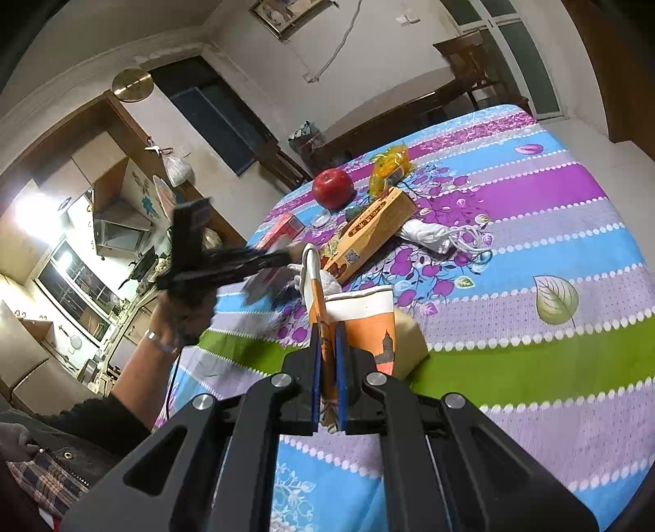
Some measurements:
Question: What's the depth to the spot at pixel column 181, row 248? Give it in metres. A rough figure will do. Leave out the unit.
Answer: 0.27

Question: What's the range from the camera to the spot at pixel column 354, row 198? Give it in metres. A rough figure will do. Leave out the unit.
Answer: 0.45

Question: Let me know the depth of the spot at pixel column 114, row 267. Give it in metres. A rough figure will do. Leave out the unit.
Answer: 2.06

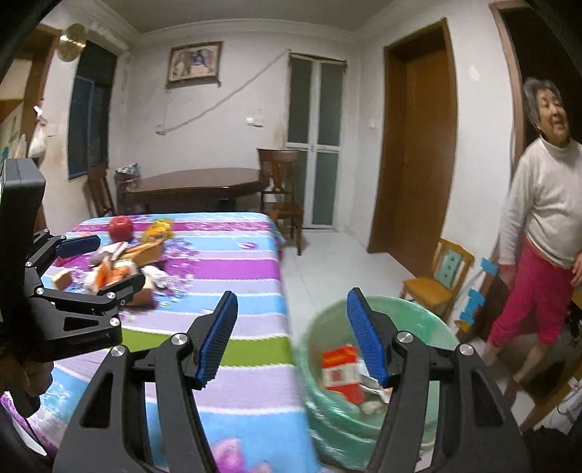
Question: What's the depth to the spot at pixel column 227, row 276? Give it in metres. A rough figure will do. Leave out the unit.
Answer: 0.38

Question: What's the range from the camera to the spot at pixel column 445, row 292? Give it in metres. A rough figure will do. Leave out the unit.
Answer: 1.02

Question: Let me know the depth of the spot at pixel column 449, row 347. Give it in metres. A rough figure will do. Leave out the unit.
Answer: 0.24

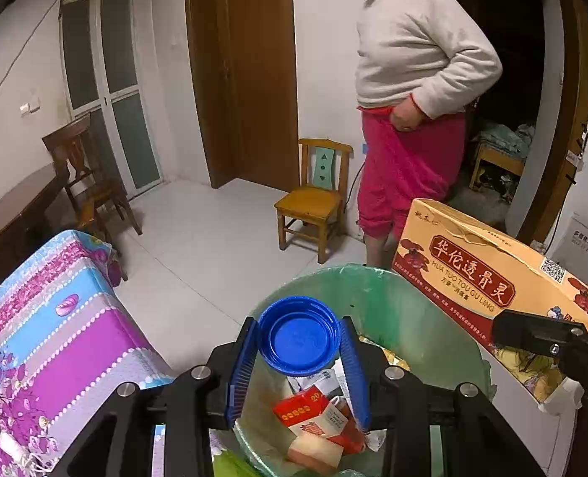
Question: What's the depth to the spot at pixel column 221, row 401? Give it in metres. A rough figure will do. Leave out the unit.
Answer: 0.06

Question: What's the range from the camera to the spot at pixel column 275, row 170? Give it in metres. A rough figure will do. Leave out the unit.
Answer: 1.72

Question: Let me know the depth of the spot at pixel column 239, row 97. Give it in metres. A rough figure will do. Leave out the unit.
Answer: 1.53

